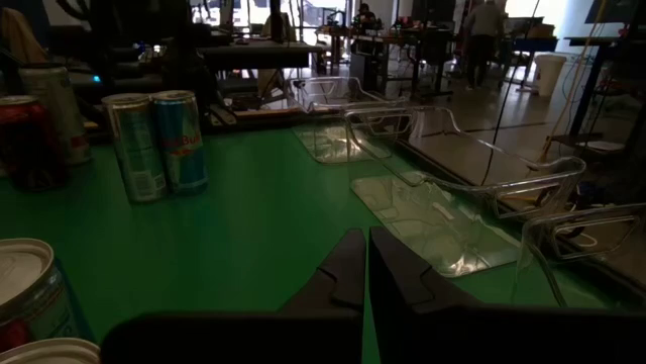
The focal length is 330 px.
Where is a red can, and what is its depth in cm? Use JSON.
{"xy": [30, 150], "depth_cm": 43.2}
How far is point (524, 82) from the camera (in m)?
4.293
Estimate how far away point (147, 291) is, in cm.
29.2
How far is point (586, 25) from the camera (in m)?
3.129
